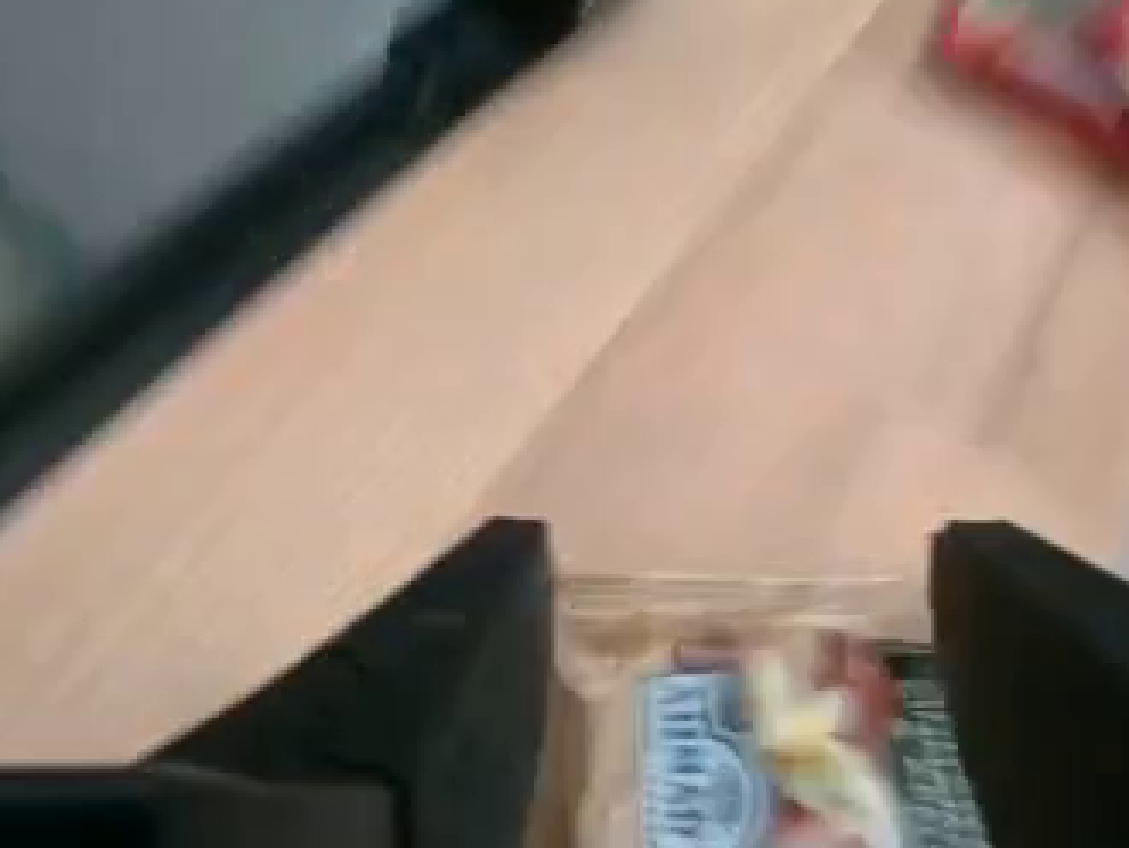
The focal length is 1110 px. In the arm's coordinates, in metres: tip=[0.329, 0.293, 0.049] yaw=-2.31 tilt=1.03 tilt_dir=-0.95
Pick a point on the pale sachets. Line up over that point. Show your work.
Pale sachets: at (774, 798)
Spot straight below the gripper: (605, 686)
Error right in the picture ~ 0.023 m
Error up in the picture ~ -0.012 m
Picture right, in the arm's axes = (cos(yaw), sin(yaw)) = (cos(-2.31), sin(-2.31)) = (-0.674, -0.739)
Picture up, in the arm's axes = (-sin(yaw), cos(yaw)) = (0.739, -0.674)
Move = error right * picture right + error up * picture up = 0.023 * (-0.674, -0.739) + (-0.012) * (0.739, -0.674) = (-0.024, -0.009) m
Goal = tip + move = (0.329, 0.293) + (-0.024, -0.009) = (0.305, 0.284) m
Length of the move = sqrt((-0.024)**2 + (-0.009)**2) = 0.026 m
Lined up before moving (within 0.02 m)? 0.026 >= 0.02, so no
